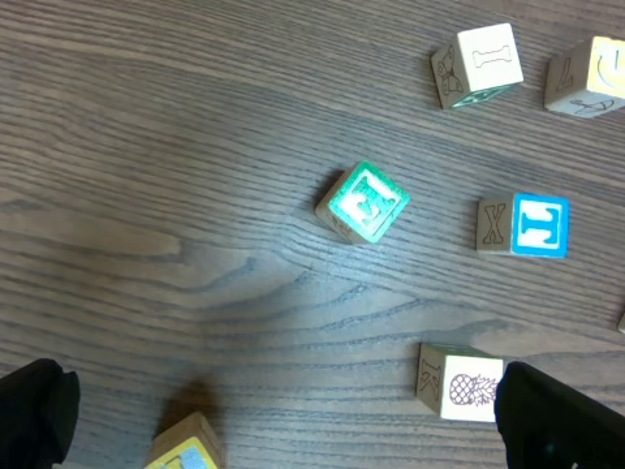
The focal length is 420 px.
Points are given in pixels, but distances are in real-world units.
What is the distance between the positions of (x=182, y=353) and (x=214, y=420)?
3.9 centimetres

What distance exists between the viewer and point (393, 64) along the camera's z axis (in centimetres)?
24.4

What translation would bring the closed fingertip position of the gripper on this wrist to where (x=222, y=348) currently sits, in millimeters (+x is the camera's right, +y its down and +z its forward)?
(-38, 26, 124)

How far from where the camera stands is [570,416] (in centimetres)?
7.5

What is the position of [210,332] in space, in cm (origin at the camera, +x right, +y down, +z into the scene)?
(-5.4, 5.2, 21.8)

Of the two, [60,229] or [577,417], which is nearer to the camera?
[577,417]

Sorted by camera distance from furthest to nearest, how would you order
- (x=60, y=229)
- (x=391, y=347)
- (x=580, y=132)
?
(x=580, y=132) > (x=391, y=347) > (x=60, y=229)

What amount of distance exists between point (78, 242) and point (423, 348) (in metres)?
0.192

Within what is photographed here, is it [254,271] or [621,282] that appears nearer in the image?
[254,271]

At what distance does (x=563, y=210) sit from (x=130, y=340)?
23.0cm

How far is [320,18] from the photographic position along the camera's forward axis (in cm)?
23.8

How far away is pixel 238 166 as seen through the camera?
0.225 m

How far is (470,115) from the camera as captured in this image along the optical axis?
9.91 inches

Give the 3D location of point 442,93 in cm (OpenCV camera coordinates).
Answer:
(7.2, -7.9, 24.5)

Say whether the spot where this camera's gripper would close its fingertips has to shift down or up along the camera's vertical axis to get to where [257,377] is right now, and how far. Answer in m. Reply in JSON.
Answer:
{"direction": "down", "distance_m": 0.041}

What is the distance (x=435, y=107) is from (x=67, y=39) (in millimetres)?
204

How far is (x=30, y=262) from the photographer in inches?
7.94

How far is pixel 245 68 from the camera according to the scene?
8.97 inches

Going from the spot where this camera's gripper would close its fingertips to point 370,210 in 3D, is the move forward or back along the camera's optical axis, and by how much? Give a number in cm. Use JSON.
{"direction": "forward", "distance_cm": 11.1}

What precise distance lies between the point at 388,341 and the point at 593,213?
0.145 metres

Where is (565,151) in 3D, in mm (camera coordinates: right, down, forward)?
(148, -49, 262)

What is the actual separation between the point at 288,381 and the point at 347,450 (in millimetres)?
50

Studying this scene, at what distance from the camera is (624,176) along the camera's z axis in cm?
26.9

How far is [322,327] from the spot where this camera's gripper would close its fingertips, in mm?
137

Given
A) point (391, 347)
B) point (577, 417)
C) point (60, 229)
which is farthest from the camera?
point (391, 347)

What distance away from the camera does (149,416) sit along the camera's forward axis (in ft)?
0.688
